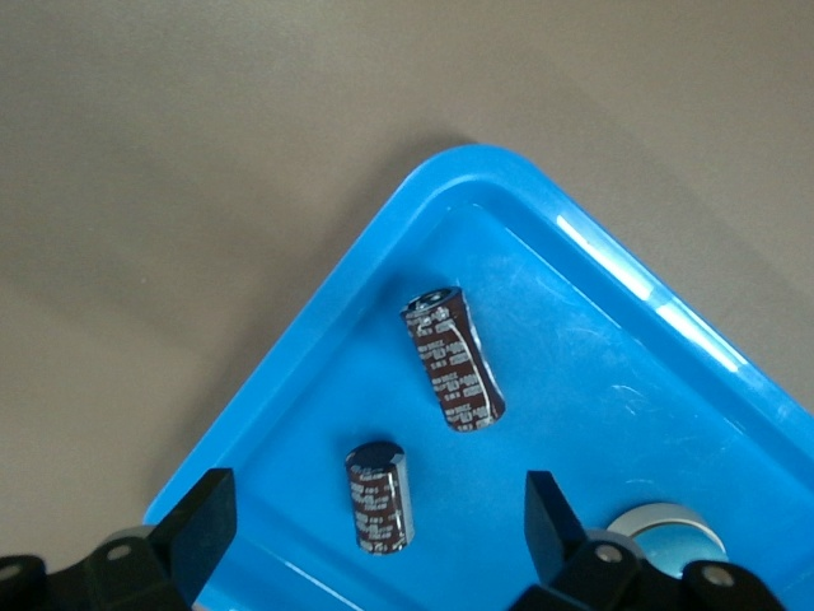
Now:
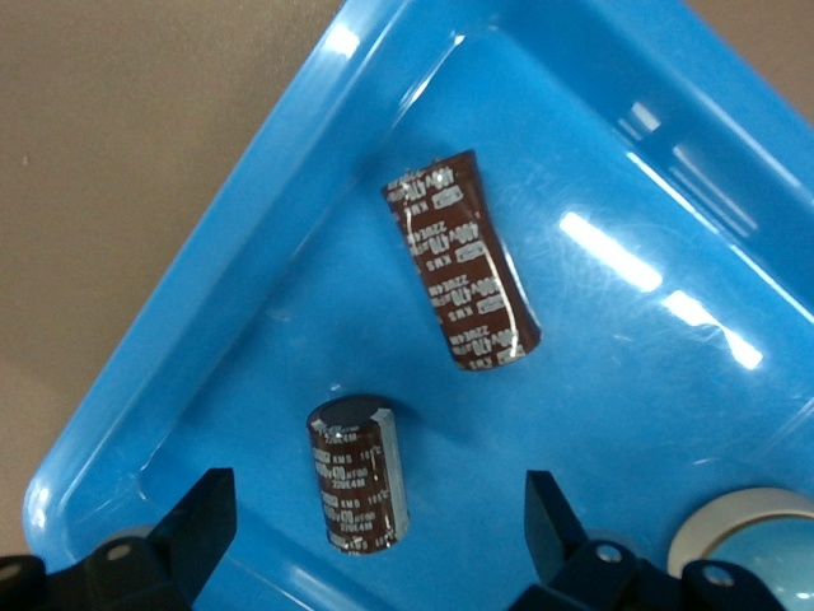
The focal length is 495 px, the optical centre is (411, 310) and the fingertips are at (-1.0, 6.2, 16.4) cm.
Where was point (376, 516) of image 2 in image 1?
[393, 528]
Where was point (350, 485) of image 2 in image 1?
[376, 507]
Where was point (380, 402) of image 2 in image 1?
[396, 449]
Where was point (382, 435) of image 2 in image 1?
[398, 473]
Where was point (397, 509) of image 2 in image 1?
[407, 523]
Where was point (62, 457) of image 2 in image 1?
[176, 488]
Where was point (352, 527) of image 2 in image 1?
[377, 536]
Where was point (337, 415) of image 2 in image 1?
[367, 459]
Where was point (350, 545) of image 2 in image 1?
[374, 548]
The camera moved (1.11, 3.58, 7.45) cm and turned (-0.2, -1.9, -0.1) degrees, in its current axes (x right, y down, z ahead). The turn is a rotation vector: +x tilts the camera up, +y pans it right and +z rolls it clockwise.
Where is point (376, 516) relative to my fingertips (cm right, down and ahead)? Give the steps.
Match in image 1: (393, 528)
Lens distortion: small
Without the rotation = (393, 528) rotated by (0.2, 1.9, 0.1) degrees = (409, 526)
Shift in x = 409 − 376 = 33 px
Pixels from centre = 409 − 411 = -2 px
Depth = (focal length × move right − pixels from centre × move ahead) / shift = (495 × 1.11 − (-2) × 7.45) / 33 = (549.45 − (-14.9)) / 33 = 564.35 / 33 = 17.1 cm
Right of the camera = (x − centre x) × depth / focal length = (376 − 411) × 17.1 / 495 = -1.2 cm
Down from the camera = (y − centre y) × depth / focal length = (516 − 310) × 17.1 / 495 = 7.1 cm
From the fingertips = (right, down, depth) − fingertips = (-1.2, 7.1, 17.1) − (-1.0, 6.2, 16.4) = (-0.2, 0.9, 0.7) cm
Would the fingertips close on that exact spot? maybe
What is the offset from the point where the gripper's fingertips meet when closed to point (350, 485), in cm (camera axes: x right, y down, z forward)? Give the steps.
Match in image 1: (376, 507)
Lens distortion: small
Without the rotation = (376, 507) rotated by (0.2, 1.9, 0.1) degrees = (392, 505)
Shift in x = 392 − 350 = 42 px
Pixels from centre = 392 − 411 = -19 px
Depth = (focal length × move right − pixels from centre × move ahead) / shift = (495 × 1.11 − (-19) × 7.45) / 42 = (549.45 − (-141.55)) / 42 = 691 / 42 = 16.5 cm
Right of the camera = (x − centre x) × depth / focal length = (350 − 411) × 16.5 / 495 = -2.0 cm
Down from the camera = (y − centre y) × depth / focal length = (485 − 310) × 16.5 / 495 = 5.8 cm
From the fingertips = (right, down, depth) − fingertips = (-2.0, 5.8, 16.5) − (-1.0, 6.2, 16.4) = (-1.0, -0.4, 0.1) cm
Would the fingertips close on that exact spot? yes
